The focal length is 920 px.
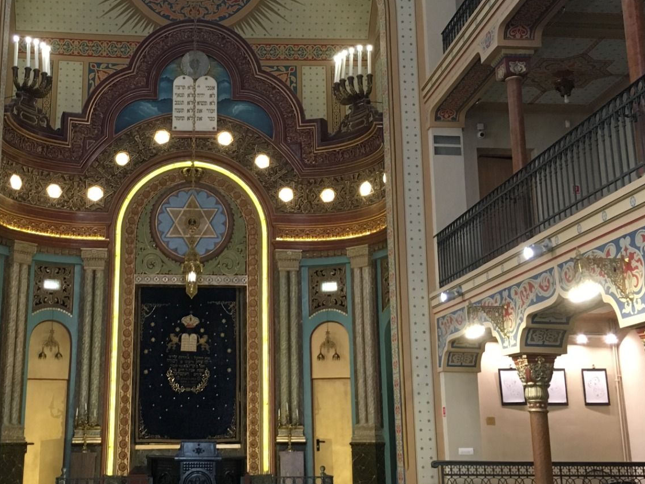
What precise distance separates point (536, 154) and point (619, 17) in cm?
370

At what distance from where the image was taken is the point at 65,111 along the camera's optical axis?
17.5 metres

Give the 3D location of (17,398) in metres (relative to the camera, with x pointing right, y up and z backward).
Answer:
(-5.25, -2.70, -15.63)

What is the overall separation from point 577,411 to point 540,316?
5353 millimetres

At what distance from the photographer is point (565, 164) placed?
992 centimetres

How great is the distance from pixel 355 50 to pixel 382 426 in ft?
22.6

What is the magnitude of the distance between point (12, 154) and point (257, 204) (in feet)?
15.3

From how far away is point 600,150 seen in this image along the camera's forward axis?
30.6ft

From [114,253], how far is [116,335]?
5.10 feet

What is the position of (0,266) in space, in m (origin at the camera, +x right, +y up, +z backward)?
(-5.73, -0.44, -16.06)

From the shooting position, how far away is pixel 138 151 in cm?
1748

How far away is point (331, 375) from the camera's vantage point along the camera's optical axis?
56.9 feet

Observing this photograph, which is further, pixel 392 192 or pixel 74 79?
pixel 74 79

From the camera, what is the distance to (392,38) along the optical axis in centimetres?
1519

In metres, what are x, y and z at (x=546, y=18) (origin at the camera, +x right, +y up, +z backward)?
(2.82, 2.83, -11.77)

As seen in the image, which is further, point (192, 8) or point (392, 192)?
point (192, 8)

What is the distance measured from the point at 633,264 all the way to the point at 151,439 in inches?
415

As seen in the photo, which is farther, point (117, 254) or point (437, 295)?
point (117, 254)

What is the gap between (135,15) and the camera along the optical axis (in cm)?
1802

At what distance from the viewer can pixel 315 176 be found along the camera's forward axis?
1760 centimetres

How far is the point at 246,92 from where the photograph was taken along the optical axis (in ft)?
57.6
